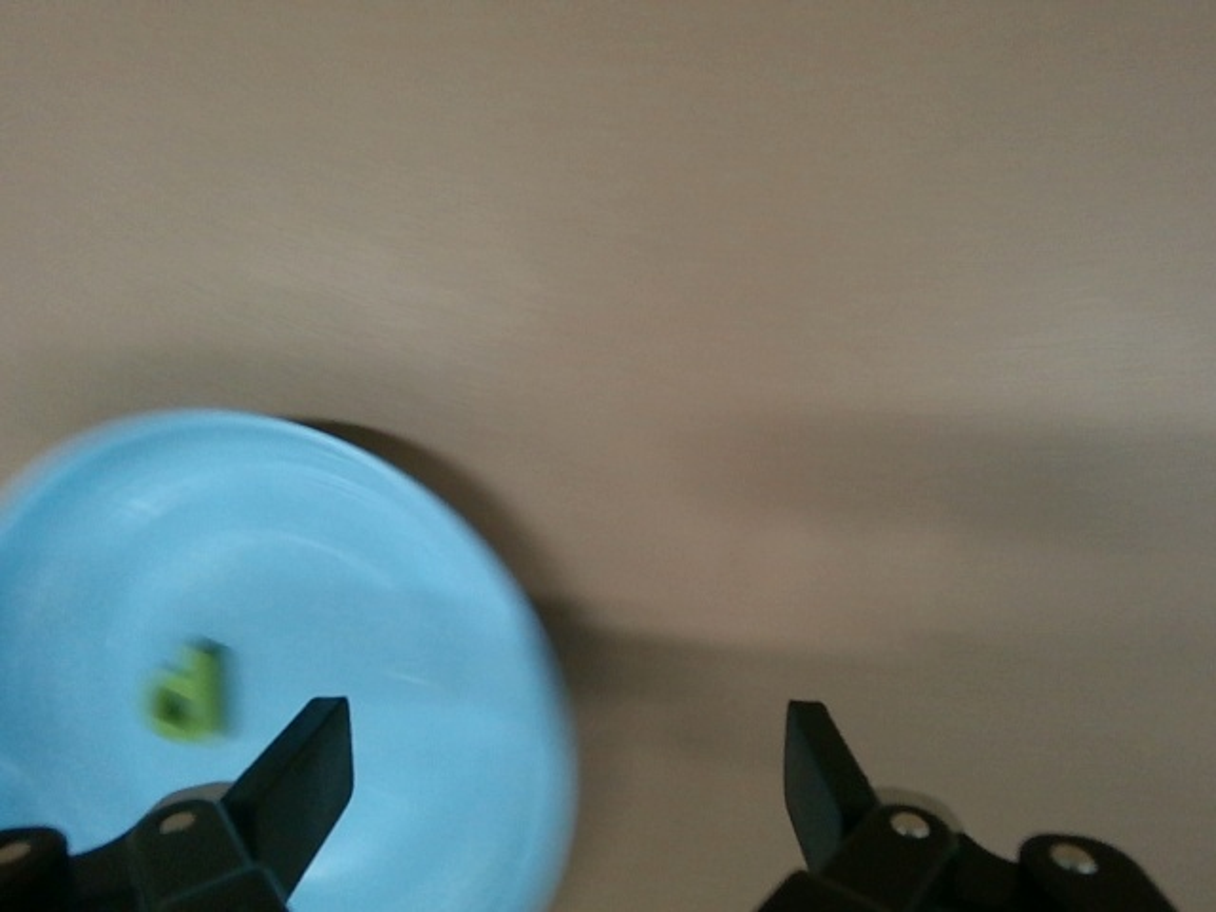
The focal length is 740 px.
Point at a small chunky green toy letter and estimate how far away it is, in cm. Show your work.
Position in the image: (187, 692)
Opposite edges: (184, 740), (186, 647)
Apparent span = √((186 - 184)² + (740 - 647)²) = 93 px
Physical span ≈ 3.0 cm
Distance = focal length · physical span / apparent span = 740 · 3.0 / 93 = 23.9 cm
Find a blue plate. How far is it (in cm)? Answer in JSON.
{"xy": [247, 532], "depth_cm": 23.3}
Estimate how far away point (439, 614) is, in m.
0.227
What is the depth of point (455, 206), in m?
0.219
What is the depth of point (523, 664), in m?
0.217
